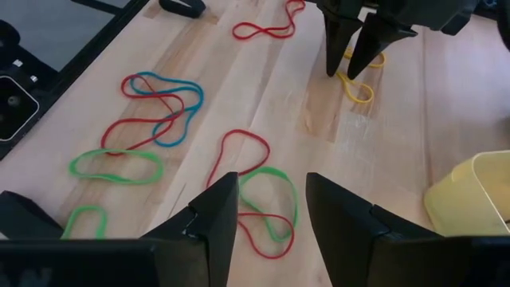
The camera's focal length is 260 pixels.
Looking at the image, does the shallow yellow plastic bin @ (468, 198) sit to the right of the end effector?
yes
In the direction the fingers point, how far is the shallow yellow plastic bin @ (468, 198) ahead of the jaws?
0.072 metres
